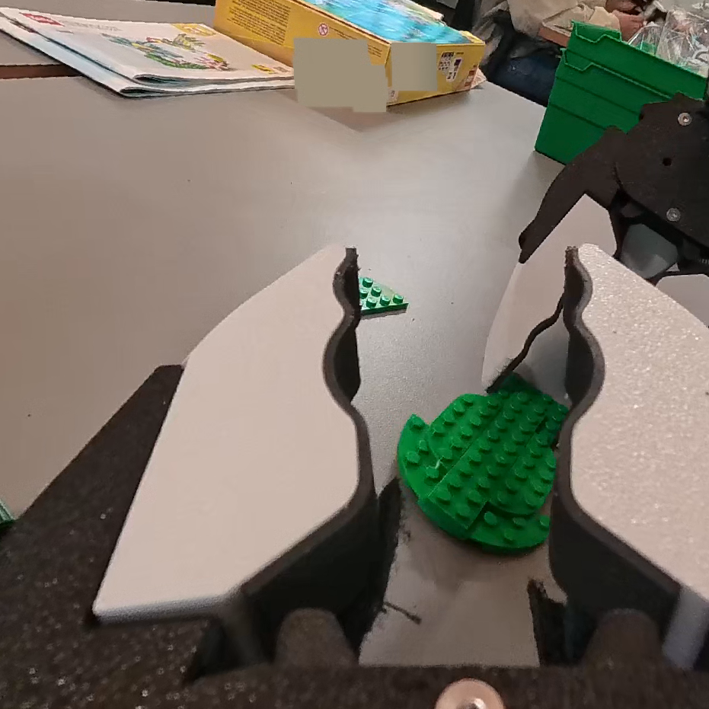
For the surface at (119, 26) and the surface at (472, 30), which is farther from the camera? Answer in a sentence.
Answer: Of the pair the surface at (119, 26) and the surface at (472, 30), the one farther out is the surface at (472, 30).
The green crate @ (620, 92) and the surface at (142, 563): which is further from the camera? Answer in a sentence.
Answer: Depth comparison of the green crate @ (620, 92) and the surface at (142, 563): the farther is the green crate @ (620, 92).
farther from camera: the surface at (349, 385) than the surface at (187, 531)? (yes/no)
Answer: yes
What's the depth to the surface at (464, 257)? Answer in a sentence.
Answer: The camera sees the surface at (464, 257) at a depth of 366mm.
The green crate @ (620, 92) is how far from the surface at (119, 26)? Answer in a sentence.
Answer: From the surface at (119, 26) to the green crate @ (620, 92) it is 442mm.
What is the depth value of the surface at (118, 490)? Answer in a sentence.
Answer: From the look of it, the surface at (118, 490) is 81mm from the camera.
